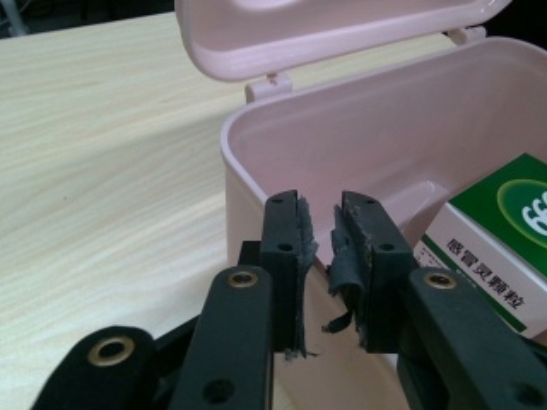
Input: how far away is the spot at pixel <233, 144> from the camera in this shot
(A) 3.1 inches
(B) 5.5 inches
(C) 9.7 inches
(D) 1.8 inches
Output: B
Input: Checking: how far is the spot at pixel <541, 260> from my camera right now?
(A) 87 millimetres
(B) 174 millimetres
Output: B
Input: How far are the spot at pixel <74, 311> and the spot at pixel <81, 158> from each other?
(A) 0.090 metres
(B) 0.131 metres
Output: B
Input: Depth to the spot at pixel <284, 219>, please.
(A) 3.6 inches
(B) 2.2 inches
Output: A
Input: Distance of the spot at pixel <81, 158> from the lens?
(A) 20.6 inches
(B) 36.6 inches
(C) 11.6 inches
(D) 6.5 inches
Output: C
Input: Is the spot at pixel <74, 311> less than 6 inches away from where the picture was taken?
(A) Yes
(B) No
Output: B
